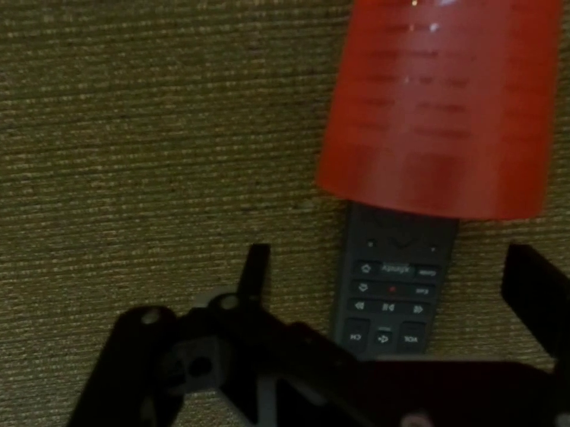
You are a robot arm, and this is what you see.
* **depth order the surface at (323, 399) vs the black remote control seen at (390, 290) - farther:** The black remote control seen at (390, 290)
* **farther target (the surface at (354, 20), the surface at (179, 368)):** The surface at (354, 20)
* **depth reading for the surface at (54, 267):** 200 mm
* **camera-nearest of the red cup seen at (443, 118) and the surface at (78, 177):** The red cup seen at (443, 118)
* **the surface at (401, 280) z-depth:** 180 mm
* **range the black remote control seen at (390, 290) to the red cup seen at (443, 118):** 86 mm
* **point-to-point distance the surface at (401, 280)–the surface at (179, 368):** 102 mm
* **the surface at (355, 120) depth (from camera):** 130 mm
